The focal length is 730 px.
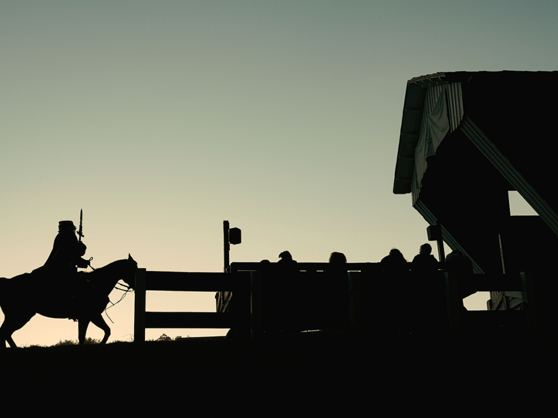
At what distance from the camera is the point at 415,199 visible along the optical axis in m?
21.9

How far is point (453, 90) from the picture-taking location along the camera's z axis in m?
15.9

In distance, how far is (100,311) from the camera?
17.1 meters

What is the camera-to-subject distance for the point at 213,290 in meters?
13.2

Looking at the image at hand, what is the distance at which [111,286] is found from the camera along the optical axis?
17423 millimetres

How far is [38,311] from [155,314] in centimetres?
539

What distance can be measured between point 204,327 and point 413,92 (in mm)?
9982

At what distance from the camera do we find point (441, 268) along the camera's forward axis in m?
16.2

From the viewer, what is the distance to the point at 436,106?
57.8 ft

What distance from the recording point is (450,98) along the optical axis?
52.9ft

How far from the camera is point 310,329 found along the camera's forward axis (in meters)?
13.2

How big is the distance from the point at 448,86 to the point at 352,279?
5586 mm

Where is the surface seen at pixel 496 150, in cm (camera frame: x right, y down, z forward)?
(443, -119, 1475)

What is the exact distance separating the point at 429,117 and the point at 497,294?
251 inches

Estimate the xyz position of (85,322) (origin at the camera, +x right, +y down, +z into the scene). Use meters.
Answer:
(-4.43, 2.59, 17.02)

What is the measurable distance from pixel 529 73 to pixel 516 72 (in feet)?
0.88

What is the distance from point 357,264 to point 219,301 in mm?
4303

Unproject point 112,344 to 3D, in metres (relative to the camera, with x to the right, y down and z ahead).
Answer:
(-2.79, 2.28, 12.49)
